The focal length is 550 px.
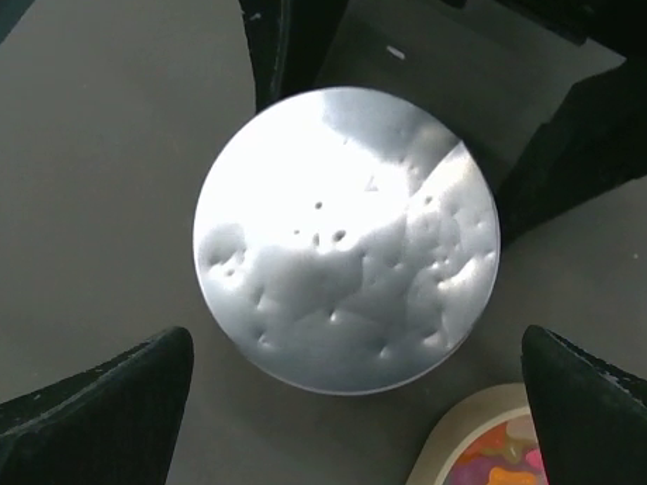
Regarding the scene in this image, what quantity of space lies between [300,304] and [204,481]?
0.110 meters

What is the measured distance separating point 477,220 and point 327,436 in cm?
11.3

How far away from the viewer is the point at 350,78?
0.708ft

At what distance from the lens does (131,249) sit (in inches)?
8.55

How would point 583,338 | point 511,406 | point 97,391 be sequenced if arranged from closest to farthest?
point 97,391, point 511,406, point 583,338

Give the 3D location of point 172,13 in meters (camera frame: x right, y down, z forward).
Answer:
(-0.057, -0.088, 0.220)

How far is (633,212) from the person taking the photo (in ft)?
0.684

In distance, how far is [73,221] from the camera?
21.9 centimetres

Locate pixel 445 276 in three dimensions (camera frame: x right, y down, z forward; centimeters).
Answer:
(3.2, 0.9, 14.3)

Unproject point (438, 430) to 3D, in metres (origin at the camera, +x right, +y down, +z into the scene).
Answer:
(0.042, 0.069, 0.194)

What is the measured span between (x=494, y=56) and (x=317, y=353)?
14.0 centimetres

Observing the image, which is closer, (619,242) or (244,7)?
(244,7)

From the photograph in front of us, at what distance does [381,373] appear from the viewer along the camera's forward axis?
0.145 metres

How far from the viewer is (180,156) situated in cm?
21.8

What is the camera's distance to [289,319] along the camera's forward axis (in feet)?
0.476

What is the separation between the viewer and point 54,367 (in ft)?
0.712

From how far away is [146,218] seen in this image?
217mm

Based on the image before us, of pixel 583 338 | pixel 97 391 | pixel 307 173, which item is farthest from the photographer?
pixel 583 338

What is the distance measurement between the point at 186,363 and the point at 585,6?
0.127 meters

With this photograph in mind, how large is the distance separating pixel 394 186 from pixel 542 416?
6.8cm

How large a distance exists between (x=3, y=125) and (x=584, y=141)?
0.207m

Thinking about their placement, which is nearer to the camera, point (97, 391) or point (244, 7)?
point (97, 391)
